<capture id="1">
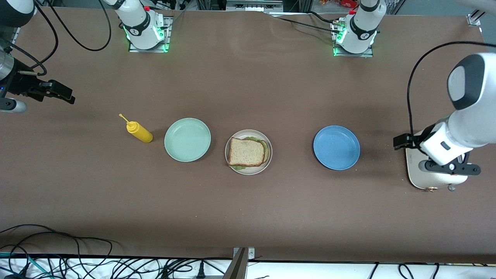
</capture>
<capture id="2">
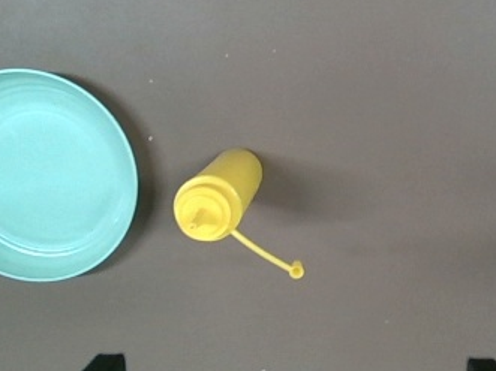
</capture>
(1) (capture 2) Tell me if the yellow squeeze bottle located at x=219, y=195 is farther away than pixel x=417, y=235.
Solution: No
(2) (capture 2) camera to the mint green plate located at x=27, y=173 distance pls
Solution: About 58.2 centimeters
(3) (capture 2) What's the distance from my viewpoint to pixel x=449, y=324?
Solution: About 54.8 centimeters
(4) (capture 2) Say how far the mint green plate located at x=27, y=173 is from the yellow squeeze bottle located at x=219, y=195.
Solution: About 25.7 centimeters
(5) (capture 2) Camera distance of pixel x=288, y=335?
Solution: About 58.1 centimeters
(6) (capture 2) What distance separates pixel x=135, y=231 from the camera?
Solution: About 58.3 centimeters
